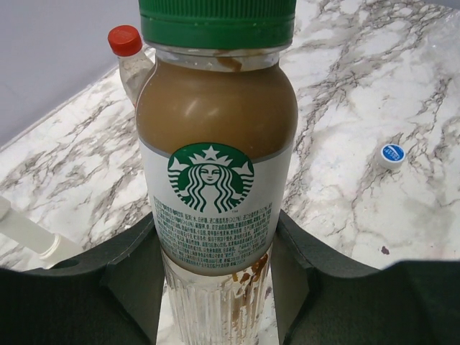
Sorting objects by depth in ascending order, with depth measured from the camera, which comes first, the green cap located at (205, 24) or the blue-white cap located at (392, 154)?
the green cap
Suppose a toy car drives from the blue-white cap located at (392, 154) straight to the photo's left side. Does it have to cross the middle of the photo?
yes
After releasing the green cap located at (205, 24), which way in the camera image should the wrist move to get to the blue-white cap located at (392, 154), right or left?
right
